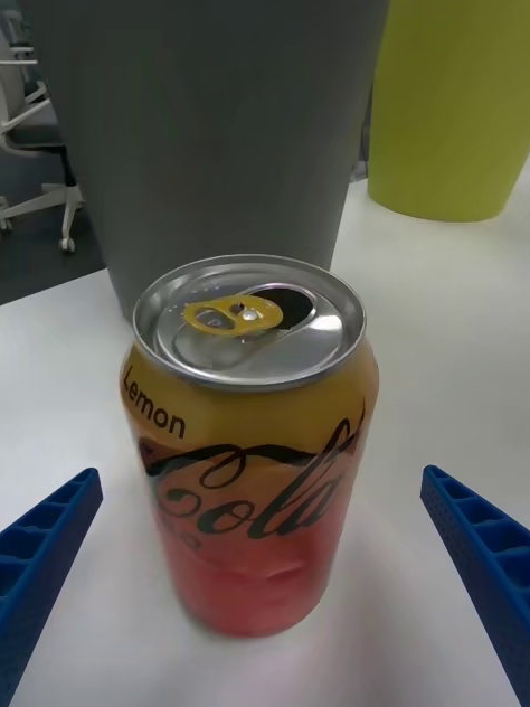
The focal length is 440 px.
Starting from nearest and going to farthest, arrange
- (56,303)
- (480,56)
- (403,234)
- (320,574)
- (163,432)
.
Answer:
(163,432)
(320,574)
(56,303)
(480,56)
(403,234)

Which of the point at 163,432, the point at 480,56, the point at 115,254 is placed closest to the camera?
the point at 163,432

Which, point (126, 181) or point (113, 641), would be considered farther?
point (126, 181)

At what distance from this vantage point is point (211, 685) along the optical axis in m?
0.149

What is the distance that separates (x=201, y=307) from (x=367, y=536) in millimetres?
139

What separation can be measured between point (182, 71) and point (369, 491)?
203 millimetres

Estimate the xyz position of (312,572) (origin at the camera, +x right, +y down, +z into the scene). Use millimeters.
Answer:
(15, 70, 139)

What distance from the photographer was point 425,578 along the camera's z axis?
17.8 cm

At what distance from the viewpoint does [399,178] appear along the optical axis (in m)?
0.462

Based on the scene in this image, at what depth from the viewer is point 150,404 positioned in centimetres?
9.6

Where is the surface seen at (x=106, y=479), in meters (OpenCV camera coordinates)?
(-0.077, 0.061, 0.212)

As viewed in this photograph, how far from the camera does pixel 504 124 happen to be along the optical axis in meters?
0.400

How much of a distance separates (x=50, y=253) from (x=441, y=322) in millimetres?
2042

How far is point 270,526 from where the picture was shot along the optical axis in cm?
10.8

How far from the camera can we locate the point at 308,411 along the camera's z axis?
0.302 ft

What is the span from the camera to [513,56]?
0.358 m

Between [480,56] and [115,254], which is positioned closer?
[115,254]

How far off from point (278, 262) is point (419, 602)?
144 mm

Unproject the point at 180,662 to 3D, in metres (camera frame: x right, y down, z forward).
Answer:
(-0.030, 0.110, 0.154)

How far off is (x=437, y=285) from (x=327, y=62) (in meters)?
0.217

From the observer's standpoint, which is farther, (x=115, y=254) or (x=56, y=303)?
(x=56, y=303)

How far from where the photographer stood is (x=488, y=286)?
1.192 feet

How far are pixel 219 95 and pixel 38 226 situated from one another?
2388 mm
